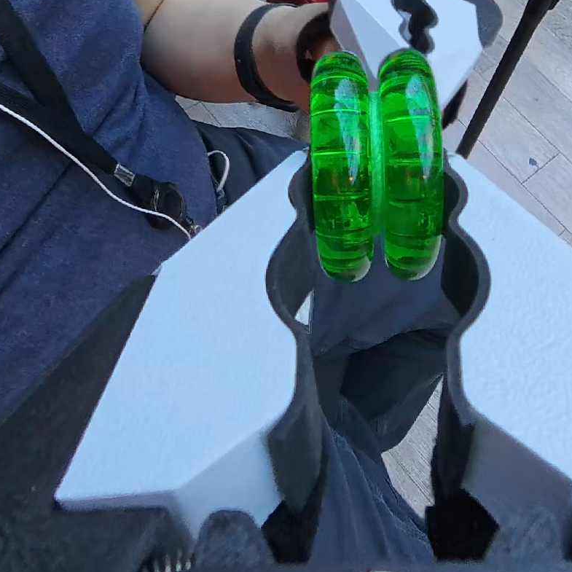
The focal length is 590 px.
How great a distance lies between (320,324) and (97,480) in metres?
0.476

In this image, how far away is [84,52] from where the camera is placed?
339 millimetres

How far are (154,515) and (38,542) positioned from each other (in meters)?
0.011

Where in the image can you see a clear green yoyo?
(345, 184)

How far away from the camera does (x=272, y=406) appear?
0.077m

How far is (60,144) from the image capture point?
33.0 centimetres

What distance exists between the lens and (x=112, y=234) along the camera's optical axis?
0.382 m

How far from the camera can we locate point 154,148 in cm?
41.0

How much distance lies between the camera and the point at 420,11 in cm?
22.4

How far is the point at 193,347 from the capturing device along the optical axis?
0.282 ft

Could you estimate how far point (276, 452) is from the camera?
7.4cm

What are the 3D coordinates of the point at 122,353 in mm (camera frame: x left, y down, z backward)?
(21, 8, -87)

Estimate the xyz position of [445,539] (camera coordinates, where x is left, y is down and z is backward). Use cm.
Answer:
(-11.2, 16.8, -41.1)
